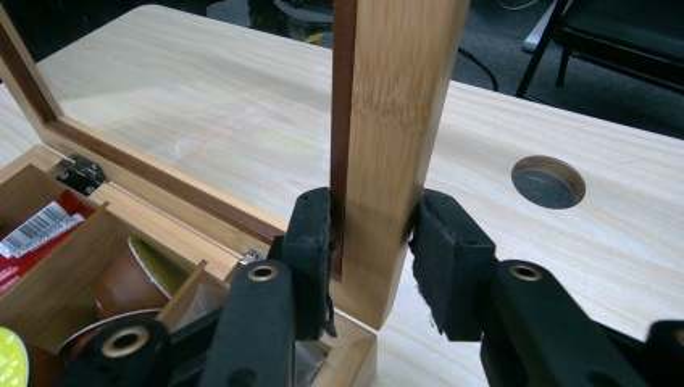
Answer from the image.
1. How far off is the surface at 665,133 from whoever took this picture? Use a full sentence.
Relative to the camera, the surface at 665,133 sits at a depth of 1.082 meters.
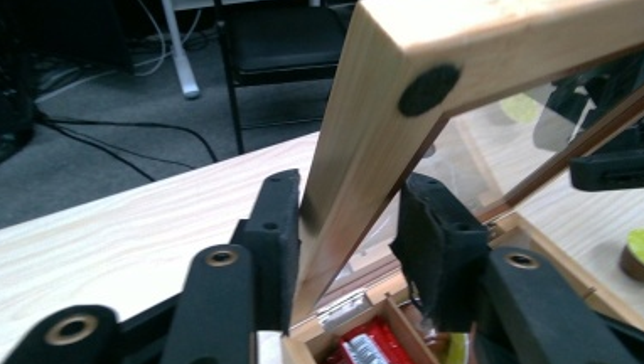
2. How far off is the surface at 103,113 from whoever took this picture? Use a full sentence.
Relative to the camera, the surface at 103,113 sits at a depth of 1.531 meters.
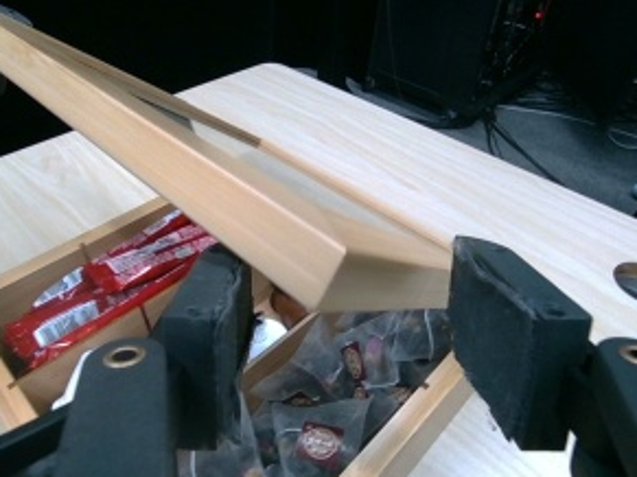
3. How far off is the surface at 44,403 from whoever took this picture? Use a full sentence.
Relative to the camera, the surface at 44,403 sits at a depth of 0.235 meters.
